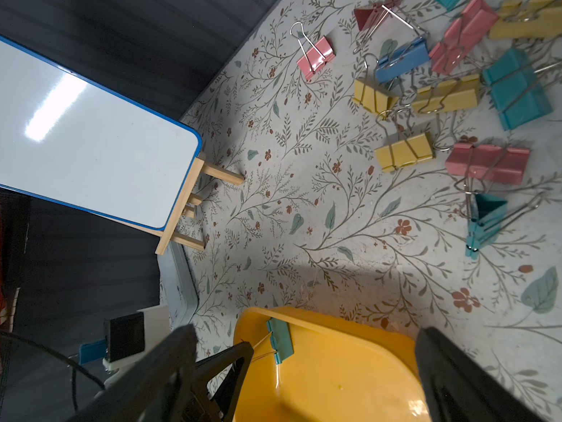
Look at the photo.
Q1. Tell me the horizontal and vertical moves to align the end effector with the yellow binder clip at pixel (411, 151). Report lengths in cm.
A1. right 9.7 and up 2.3

Q2. What advance is still needed to bring the fingertips level with the blue-framed whiteboard at pixel (70, 144)? Report lengths in cm. Leave out the unit.
A2. 27.4

Q3. quick check: the blue-framed whiteboard at pixel (70, 144) left or right of the tool tip
A3. left

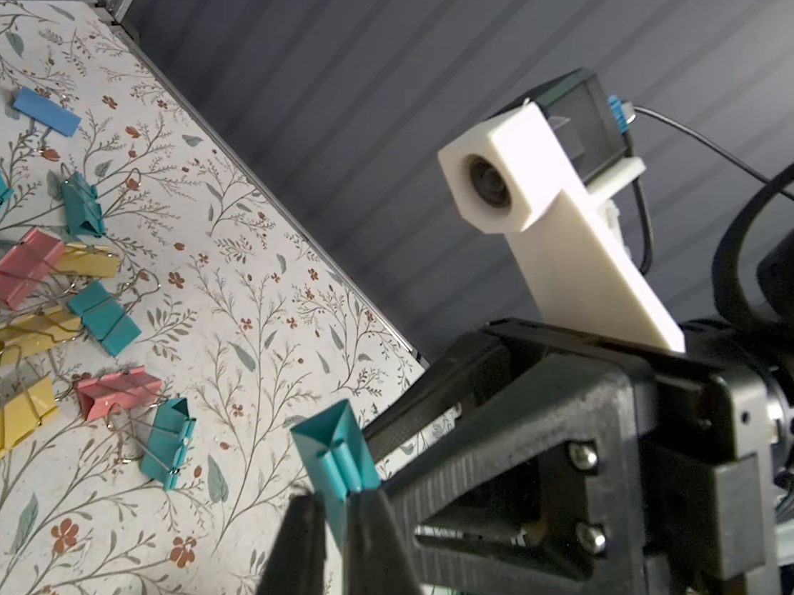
Q4. What advance is still needed to bring the fingertips level with the blue clip at pixel (328, 438)? Report lengths in cm. Leave out the unit.
A4. 3.3

Q5. quick check: the pink clip at pixel (123, 391) left or right of the tool tip
A5. left

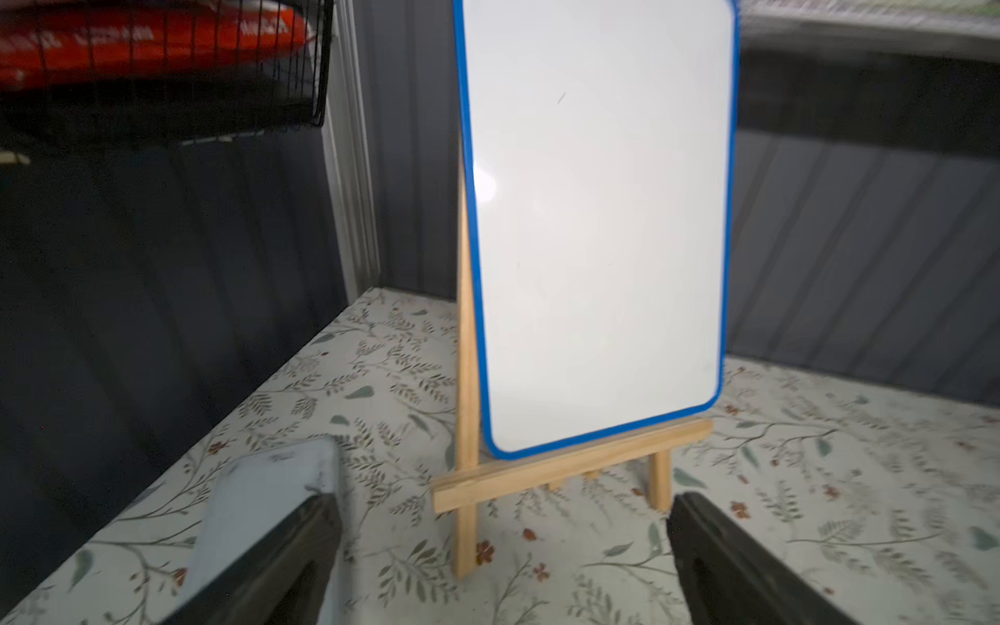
Q6. What advance is still needed to bring the fingertips level with the blue-framed whiteboard at pixel (599, 87)? Report lengths in cm. Leave out the unit.
A6. 21.0

Q7. quick check: the blue-framed whiteboard at pixel (599, 87) left or right of the tool tip
A7. right

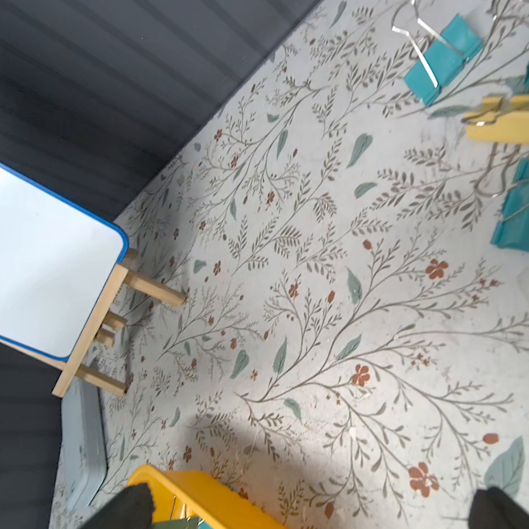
Q8. What advance is still needed to bring the fingertips level with the yellow clip at pixel (522, 121)? Report lengths in cm. Leave out the unit.
A8. 17.1

Q9. quick check: the teal binder clip at pixel (454, 47) left or right of the tool tip
A9. right

